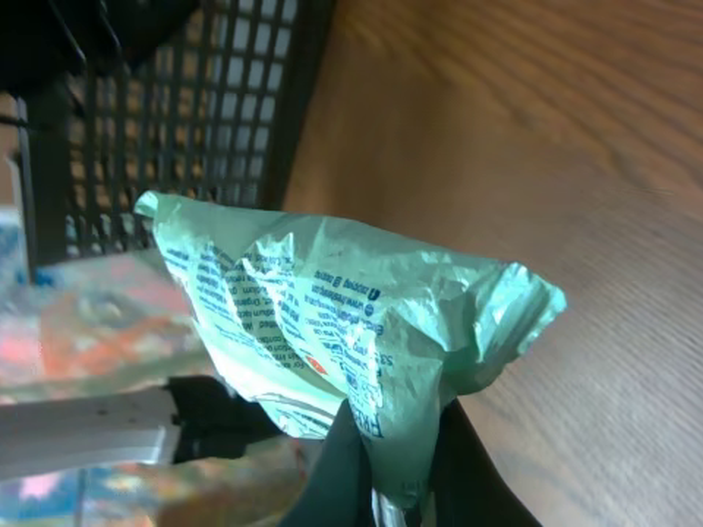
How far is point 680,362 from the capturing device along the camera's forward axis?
0.782ft

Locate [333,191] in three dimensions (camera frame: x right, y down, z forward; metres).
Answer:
(-0.019, -0.079, 0.525)

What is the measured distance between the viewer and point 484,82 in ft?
1.111

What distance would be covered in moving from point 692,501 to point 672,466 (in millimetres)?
18

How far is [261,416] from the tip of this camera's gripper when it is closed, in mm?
493

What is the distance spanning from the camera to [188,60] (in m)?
0.447

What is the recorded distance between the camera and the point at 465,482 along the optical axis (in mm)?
61

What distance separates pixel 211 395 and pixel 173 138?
27.6cm

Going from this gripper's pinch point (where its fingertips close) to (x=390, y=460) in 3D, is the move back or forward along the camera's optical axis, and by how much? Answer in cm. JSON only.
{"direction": "back", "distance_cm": 1.7}

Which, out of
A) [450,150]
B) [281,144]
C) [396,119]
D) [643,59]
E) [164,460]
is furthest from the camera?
[281,144]

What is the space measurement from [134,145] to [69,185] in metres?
0.068

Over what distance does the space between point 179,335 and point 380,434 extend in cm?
121.8

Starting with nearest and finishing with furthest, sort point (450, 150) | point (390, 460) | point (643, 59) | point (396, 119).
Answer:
point (390, 460) → point (643, 59) → point (450, 150) → point (396, 119)

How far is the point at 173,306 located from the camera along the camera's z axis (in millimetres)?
1154

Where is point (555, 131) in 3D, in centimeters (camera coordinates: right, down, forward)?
(13.1, -8.5, 29.3)

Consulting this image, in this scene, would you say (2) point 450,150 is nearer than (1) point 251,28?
Yes

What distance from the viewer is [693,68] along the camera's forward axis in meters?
0.225

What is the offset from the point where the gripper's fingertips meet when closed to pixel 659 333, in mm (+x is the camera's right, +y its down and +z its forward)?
(162, 4, 152)

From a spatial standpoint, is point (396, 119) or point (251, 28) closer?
point (396, 119)

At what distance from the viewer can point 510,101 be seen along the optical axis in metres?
0.320

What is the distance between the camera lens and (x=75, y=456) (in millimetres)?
452

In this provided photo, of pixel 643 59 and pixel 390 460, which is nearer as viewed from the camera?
pixel 390 460

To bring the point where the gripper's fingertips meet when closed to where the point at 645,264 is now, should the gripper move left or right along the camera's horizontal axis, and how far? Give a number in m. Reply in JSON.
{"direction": "right", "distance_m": 0.156}

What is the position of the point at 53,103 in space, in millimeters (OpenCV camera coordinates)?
(-241, -131, 403)

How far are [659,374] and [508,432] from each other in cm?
12.3

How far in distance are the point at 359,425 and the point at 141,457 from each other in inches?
19.10

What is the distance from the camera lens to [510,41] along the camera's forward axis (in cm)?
31.7
